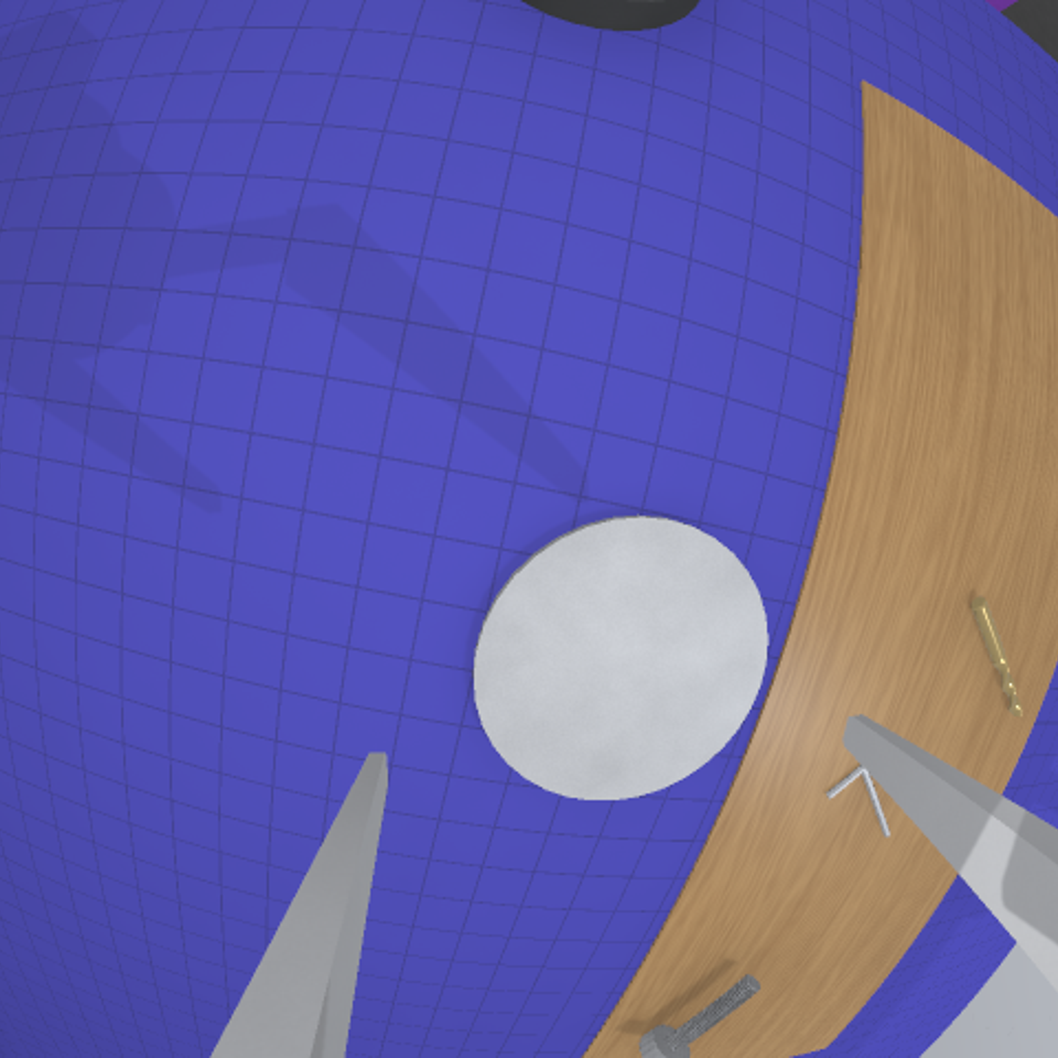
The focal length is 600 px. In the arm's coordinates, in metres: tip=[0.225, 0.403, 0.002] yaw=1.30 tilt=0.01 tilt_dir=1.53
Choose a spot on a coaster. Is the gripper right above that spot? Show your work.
Coaster: at (620, 657)
Spot straight below the gripper: (575, 639)
Error right in the picture: about 0.015 m
Error up in the picture: about -0.007 m
Picture right, in the arm's axes = (cos(yaw), sin(yaw)) = (cos(1.30), sin(1.30)) = (0.267, 0.964)
Picture up, in the arm's axes = (-sin(yaw), cos(yaw)) = (-0.964, 0.267)
Move = error right * picture right + error up * picture up = 0.015 * (0.267, 0.964) + (-0.007) * (-0.964, 0.267) = (0.011, 0.013) m
Goal = tip + move = (0.225, 0.403) + (0.011, 0.013) = (0.236, 0.416) m
Distance to move = sqrt(0.011^2 + 0.013^2) = 0.017 m
Lined up (within 0.02 m)? 0.017 < 0.02, so yes
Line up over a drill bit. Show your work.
Drill bit: at (995, 651)
Spot straight below the gripper: (575, 639)
Error right in the picture: about 0.204 m
Error up in the picture: about -0.022 m
Picture right, in the arm's axes = (cos(yaw), sin(yaw)) = (cos(1.30), sin(1.30)) = (0.267, 0.964)
Picture up, in the arm's axes = (-sin(yaw), cos(yaw)) = (-0.964, 0.267)
Move = error right * picture right + error up * picture up = 0.204 * (0.267, 0.964) + (-0.022) * (-0.964, 0.267) = (0.076, 0.191) m
Goal = tip + move = (0.225, 0.403) + (0.076, 0.191) = (0.301, 0.594) m
Distance to move = sqrt(0.076^2 + 0.191^2) = 0.206 m
Already lined up (within 0.02 m)? 0.206 >= 0.02, so no
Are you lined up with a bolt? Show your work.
Bolt: at (675, 1041)
Spot straight below the gripper: (575, 639)
Error right in the picture: about 0.071 m
Error up in the picture: about -0.232 m
Picture right, in the arm's axes = (cos(yaw), sin(yaw)) = (cos(1.30), sin(1.30)) = (0.267, 0.964)
Picture up, in the arm's axes = (-sin(yaw), cos(yaw)) = (-0.964, 0.267)
Move = error right * picture right + error up * picture up = 0.071 * (0.267, 0.964) + (-0.232) * (-0.964, 0.267) = (0.243, 0.006) m
Goal = tip + move = (0.225, 0.403) + (0.243, 0.006) = (0.468, 0.409) m
Distance to move = sqrt(0.243^2 + 0.006^2) = 0.243 m
Lined up (within 0.02 m)? 0.243 >= 0.02, so no
